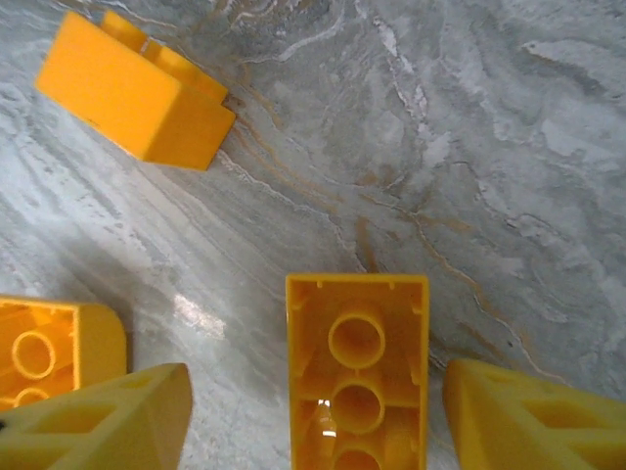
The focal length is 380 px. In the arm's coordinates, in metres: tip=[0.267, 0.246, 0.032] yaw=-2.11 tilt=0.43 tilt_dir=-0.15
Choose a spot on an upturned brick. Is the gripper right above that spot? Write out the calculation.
Upturned brick: pixel (357, 323)
Going straight down, the gripper lands at: (318, 379)
Gap right in the picture ≈ 0.010 m
Gap up in the picture ≈ 0.013 m
Picture right, in the arm's axes = (cos(yaw), sin(yaw)) = (cos(-2.11), sin(-2.11)) = (-0.513, -0.858)
Picture up, in the arm's axes = (-sin(yaw), cos(yaw)) = (0.858, -0.513)
Move = gap right * picture right + gap up * picture up = 0.010 * (-0.513, -0.858) + 0.013 * (0.858, -0.513) = (0.006, -0.015) m
Target = tip + move = (0.267, 0.246) + (0.006, -0.015) = (0.273, 0.231) m
Length of the move = sqrt(0.006^2 + (-0.015)^2) = 0.016 m
Lined up (within 0.02 m)? 0.016 < 0.02, so yes
